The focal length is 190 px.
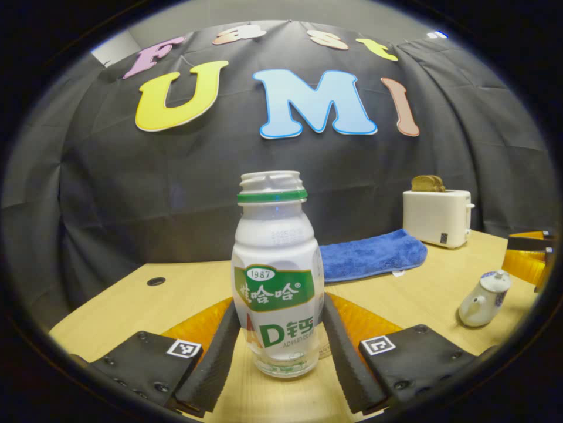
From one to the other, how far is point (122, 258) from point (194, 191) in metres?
0.437

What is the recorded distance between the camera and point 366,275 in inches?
13.21

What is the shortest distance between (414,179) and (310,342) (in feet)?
1.914

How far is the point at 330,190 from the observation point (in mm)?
499

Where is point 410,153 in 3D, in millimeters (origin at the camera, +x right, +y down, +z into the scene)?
(441, -228, 503)

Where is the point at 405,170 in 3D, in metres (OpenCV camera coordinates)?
(0.409, -0.153, 0.508)

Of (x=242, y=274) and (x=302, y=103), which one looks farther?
(x=302, y=103)

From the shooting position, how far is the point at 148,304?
284 millimetres

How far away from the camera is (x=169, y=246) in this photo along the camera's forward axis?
49.8 cm

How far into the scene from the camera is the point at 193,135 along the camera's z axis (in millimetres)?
457

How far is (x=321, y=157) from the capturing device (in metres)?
0.486

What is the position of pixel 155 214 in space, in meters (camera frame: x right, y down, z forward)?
(-0.383, 0.010, 0.478)

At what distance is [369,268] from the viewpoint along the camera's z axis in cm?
34.2

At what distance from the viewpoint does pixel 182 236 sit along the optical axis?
49.5cm

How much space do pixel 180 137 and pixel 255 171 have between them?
0.861 feet

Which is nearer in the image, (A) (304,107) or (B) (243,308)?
(B) (243,308)

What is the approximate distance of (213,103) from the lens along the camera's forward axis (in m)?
0.447

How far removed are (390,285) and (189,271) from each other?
503 millimetres

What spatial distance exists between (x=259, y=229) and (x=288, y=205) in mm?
20

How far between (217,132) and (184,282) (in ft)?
1.518

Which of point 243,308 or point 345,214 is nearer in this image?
point 243,308
